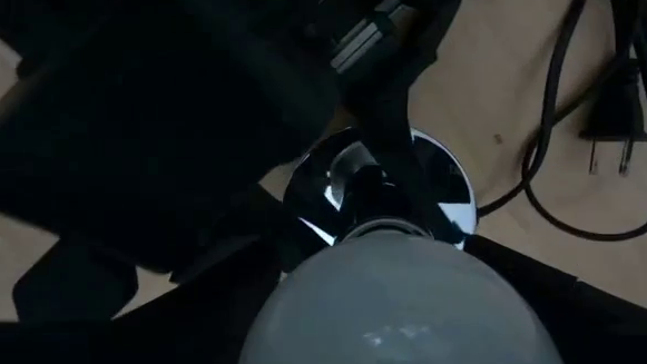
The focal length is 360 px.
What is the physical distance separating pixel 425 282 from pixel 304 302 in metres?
0.022

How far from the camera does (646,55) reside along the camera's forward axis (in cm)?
16.5

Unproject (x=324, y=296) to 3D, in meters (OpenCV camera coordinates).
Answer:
(0.000, 0.020, 0.063)

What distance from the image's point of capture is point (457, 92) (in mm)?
185

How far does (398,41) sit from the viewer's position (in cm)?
11.2

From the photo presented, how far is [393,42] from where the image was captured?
0.364 ft

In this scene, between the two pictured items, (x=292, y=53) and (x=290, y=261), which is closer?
(x=292, y=53)

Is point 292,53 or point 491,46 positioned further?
point 491,46

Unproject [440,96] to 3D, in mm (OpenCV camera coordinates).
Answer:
(61, -45, 186)

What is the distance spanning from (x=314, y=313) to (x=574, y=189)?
18.5cm

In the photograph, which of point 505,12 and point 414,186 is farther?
point 505,12

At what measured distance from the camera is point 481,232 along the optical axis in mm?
199

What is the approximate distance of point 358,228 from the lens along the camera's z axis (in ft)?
0.447

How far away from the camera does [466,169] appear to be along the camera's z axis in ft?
0.631

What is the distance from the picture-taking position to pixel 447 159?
183 millimetres

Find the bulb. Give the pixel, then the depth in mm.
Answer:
(404, 306), 59 mm

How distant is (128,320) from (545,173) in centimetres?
19.9

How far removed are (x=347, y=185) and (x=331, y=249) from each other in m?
0.107
